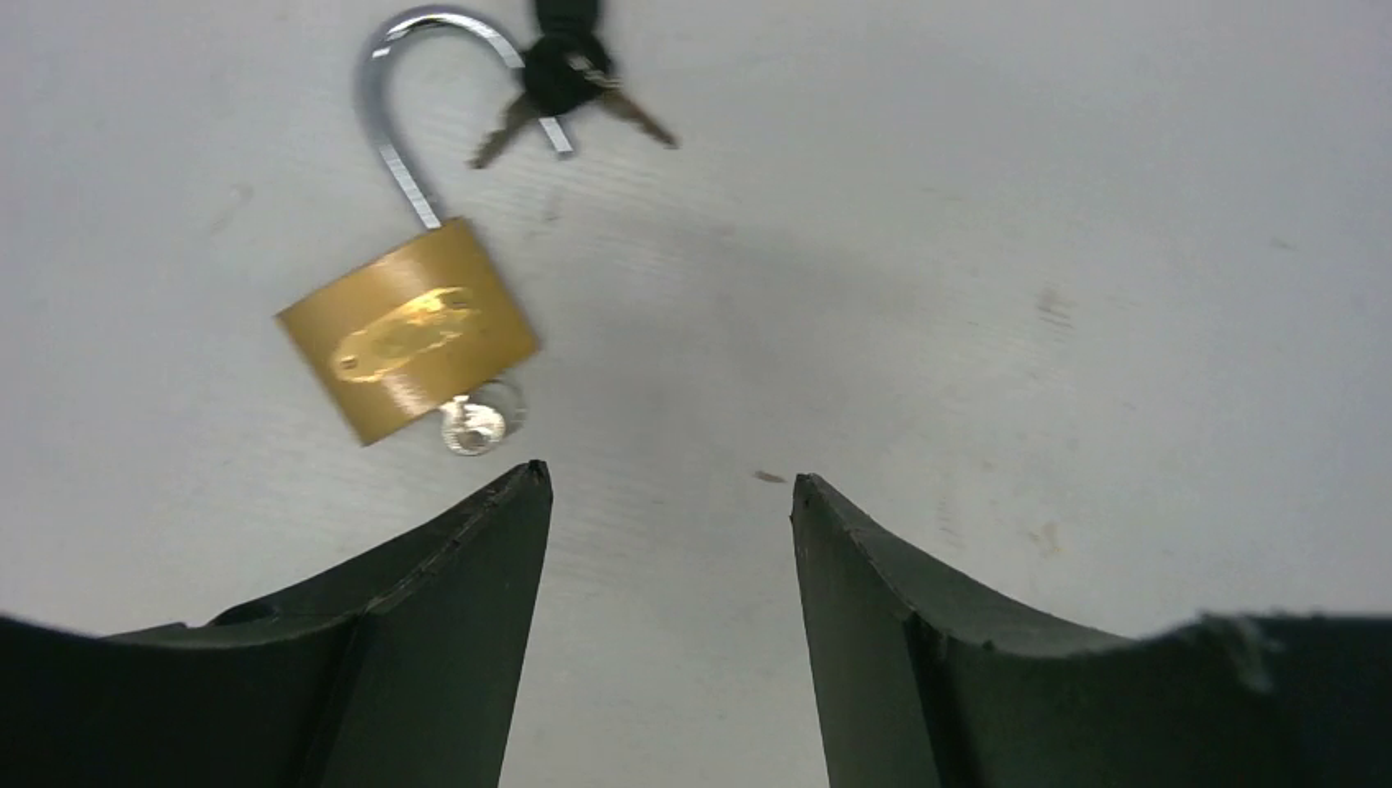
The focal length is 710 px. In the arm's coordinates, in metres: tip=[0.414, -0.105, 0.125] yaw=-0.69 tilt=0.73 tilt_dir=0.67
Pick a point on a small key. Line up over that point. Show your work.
Small key: at (567, 64)
Going straight down, the gripper lands at: (625, 395)
Offset right in the picture ≈ -0.018 m
Offset up in the picture ≈ 0.105 m
Picture right, in the arm's axes = (cos(yaw), sin(yaw)) = (cos(-0.69), sin(-0.69)) = (0.771, -0.637)
Picture up, in the arm's axes = (-sin(yaw), cos(yaw)) = (0.637, 0.771)
Move = offset right × picture right + offset up × picture up = -0.018 × (0.771, -0.637) + 0.105 × (0.637, 0.771) = (0.053, 0.092) m
Goal = tip + move = (0.414, -0.105) + (0.053, 0.092) = (0.467, -0.013) m
Length of the move = √(0.053² + 0.092²) = 0.106 m
Already lined up (within 0.02 m)? 0.106 ≥ 0.02, so no
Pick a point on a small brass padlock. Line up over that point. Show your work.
Small brass padlock: at (407, 332)
Going straight down, the gripper lands at: (625, 395)
Offset right in the picture ≈ -0.071 m
Offset up in the picture ≈ 0.025 m
Picture right, in the arm's axes = (cos(yaw), sin(yaw)) = (cos(-0.69), sin(-0.69)) = (0.771, -0.637)
Picture up, in the arm's axes = (-sin(yaw), cos(yaw)) = (0.637, 0.771)
Move = offset right × picture right + offset up × picture up = -0.071 × (0.771, -0.637) + 0.025 × (0.637, 0.771) = (-0.039, 0.065) m
Goal = tip + move = (0.414, -0.105) + (-0.039, 0.065) = (0.375, -0.040) m
Length of the move = √((-0.039)² + 0.065²) = 0.076 m
Already lined up (within 0.02 m)? 0.076 ≥ 0.02, so no
